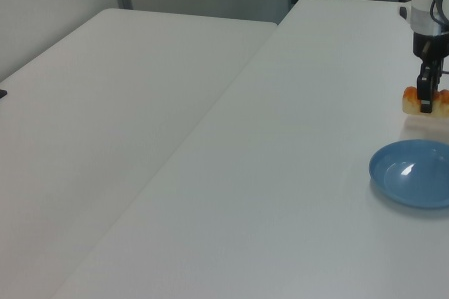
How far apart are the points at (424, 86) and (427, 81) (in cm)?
1.3
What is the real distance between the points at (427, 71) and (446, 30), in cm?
9.1
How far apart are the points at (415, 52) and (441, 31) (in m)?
0.075
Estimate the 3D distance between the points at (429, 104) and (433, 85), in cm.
4.5
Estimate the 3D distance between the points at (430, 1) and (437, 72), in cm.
15.7
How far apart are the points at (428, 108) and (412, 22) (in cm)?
18.6
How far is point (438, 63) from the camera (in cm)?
122.5
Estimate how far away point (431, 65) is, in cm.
118.5
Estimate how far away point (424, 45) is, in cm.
116.7
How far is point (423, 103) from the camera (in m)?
1.243
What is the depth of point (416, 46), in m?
1.185
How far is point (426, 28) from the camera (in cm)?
113.8
